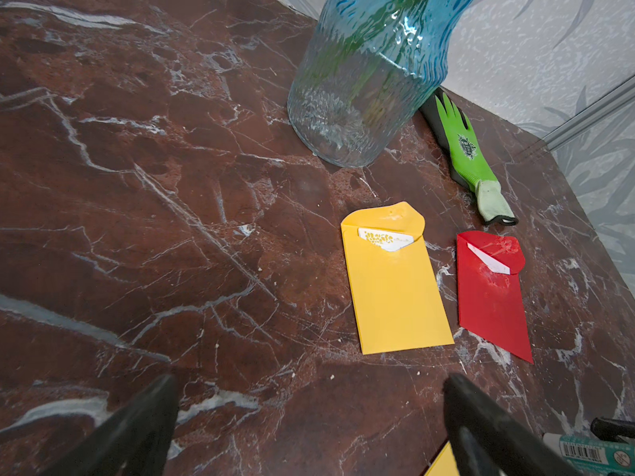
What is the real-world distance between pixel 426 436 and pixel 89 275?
0.261 meters

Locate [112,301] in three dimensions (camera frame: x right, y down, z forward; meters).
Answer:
(-0.123, 0.035, 0.155)

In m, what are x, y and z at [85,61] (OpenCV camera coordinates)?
(-0.189, -0.134, 0.210)

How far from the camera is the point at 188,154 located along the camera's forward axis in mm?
218

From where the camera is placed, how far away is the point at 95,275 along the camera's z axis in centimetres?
15.7

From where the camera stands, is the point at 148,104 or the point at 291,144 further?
the point at 291,144

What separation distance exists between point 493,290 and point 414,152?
196 millimetres

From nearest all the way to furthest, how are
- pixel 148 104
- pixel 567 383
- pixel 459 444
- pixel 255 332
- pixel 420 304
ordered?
pixel 459 444
pixel 255 332
pixel 148 104
pixel 420 304
pixel 567 383

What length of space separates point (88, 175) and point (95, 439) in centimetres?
17.4

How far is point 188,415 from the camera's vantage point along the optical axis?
150mm

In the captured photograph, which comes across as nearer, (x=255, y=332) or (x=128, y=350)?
(x=128, y=350)

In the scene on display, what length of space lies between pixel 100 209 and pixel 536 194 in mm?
662

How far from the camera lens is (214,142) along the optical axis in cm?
23.5

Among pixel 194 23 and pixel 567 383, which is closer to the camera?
pixel 194 23

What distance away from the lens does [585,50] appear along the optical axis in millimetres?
550

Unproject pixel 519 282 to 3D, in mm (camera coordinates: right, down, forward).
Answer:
(271, 56, 368)

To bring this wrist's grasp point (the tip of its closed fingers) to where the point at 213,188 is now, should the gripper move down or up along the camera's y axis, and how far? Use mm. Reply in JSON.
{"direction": "up", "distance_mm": 88}

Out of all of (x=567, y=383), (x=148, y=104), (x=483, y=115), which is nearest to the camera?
(x=148, y=104)

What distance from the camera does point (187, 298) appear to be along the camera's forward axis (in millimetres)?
174

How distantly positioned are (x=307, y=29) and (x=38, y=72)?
32.3cm

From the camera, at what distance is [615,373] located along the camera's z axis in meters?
0.381

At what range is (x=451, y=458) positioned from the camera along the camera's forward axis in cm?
21.2

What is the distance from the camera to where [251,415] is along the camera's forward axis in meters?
0.164

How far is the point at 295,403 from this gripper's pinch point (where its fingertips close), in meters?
0.100

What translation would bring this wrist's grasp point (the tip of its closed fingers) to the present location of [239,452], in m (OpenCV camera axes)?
(-0.043, 0.067, 0.059)

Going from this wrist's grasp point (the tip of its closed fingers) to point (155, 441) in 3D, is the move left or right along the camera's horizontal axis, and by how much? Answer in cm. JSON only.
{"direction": "left", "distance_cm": 4.8}

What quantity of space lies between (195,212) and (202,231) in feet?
0.053
